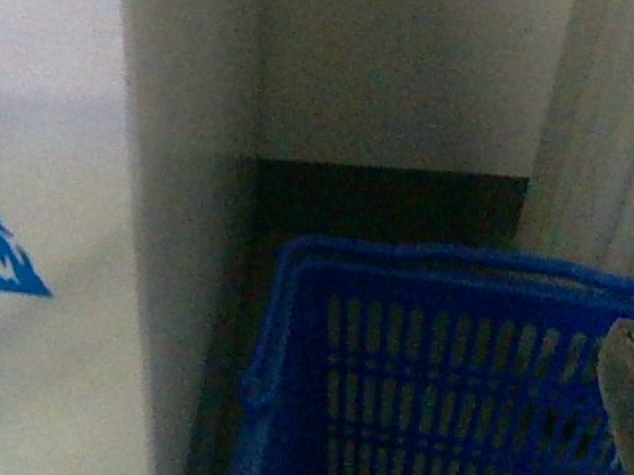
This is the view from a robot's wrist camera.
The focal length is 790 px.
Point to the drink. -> not in frame
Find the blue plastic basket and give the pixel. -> [466, 362]
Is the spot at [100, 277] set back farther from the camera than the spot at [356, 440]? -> no
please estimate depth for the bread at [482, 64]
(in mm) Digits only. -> not in the image
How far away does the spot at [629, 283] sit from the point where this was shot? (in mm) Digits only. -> 544
